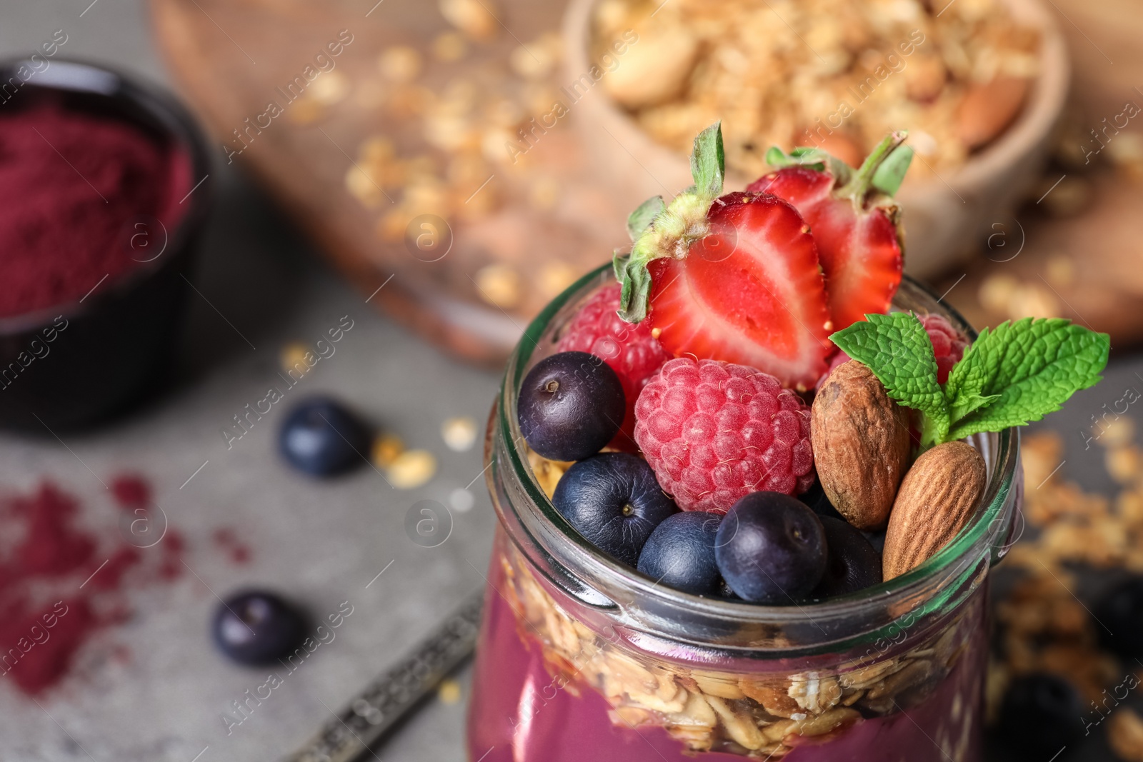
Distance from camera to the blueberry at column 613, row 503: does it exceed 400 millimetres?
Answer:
No.
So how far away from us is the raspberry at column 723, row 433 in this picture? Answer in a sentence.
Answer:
Relative to the camera, the raspberry at column 723, row 433 sits at a depth of 208 millimetres.
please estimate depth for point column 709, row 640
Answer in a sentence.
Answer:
The image puts point column 709, row 640 at a depth of 201 millimetres.
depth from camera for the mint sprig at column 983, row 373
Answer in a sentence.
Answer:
In this image, the depth of the mint sprig at column 983, row 373 is roughly 217 millimetres.
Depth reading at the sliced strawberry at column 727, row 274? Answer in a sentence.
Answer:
The sliced strawberry at column 727, row 274 appears at a camera distance of 220 millimetres.
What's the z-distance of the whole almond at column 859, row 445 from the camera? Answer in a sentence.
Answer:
The image puts the whole almond at column 859, row 445 at a depth of 204 millimetres.
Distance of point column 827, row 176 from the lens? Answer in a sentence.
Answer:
Point column 827, row 176 has a depth from the camera of 225 millimetres.
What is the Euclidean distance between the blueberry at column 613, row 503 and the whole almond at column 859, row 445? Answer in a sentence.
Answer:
Measured in 3D, the distance from the blueberry at column 613, row 503 to the whole almond at column 859, row 445 is 31 millimetres.
